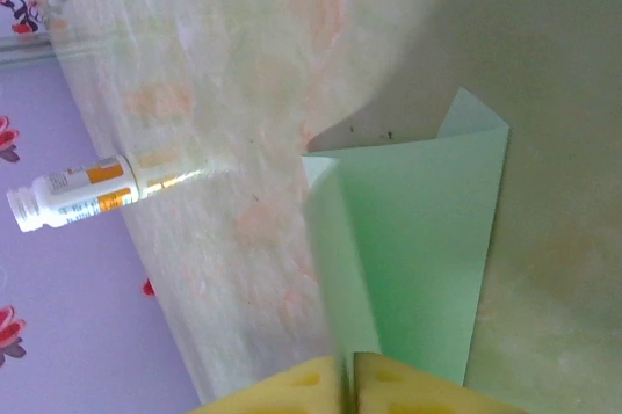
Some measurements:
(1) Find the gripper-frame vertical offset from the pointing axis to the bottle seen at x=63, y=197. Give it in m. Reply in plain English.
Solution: It's 0.104 meters down.
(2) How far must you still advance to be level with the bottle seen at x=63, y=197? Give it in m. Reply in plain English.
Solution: Around 0.313 meters to go.
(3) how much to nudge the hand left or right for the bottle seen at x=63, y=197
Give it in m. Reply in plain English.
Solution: About 0.261 meters to the left.
